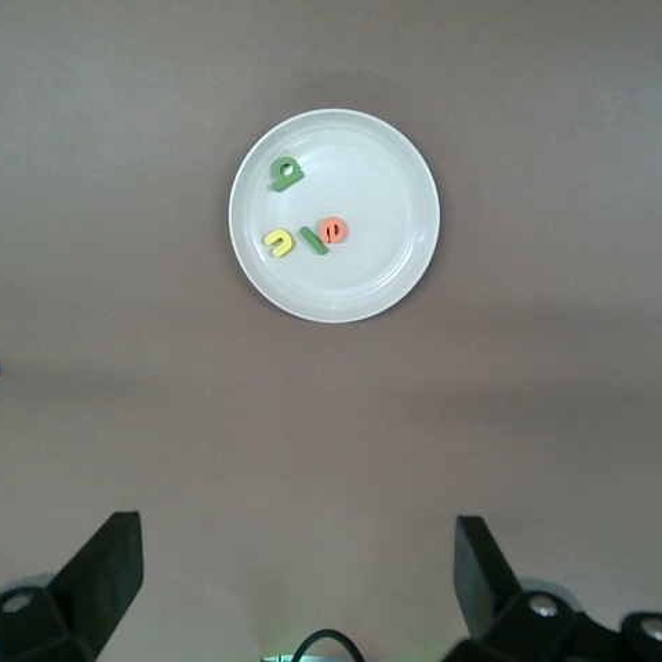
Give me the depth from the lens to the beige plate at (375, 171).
The depth is 0.51m.
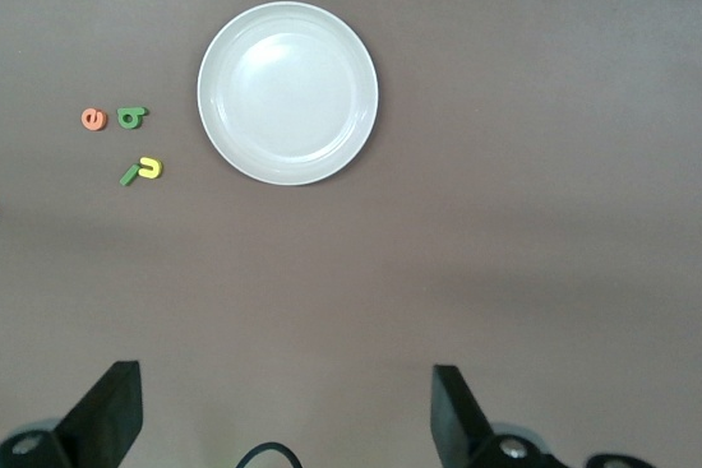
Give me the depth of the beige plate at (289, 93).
The depth is 0.56m.
